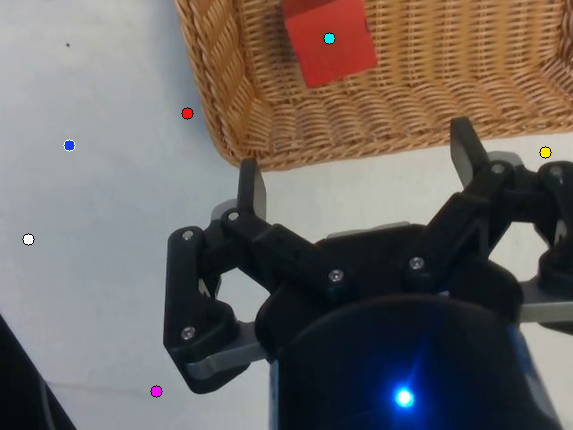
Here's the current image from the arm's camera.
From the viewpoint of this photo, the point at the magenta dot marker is 67.9 cm away.
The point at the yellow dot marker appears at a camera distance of 49.0 cm.
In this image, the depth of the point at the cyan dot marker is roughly 34.9 cm.
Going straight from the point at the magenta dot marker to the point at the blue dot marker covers 35.1 cm.
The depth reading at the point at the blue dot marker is 46.0 cm.
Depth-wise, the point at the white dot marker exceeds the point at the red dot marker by 7.3 cm.
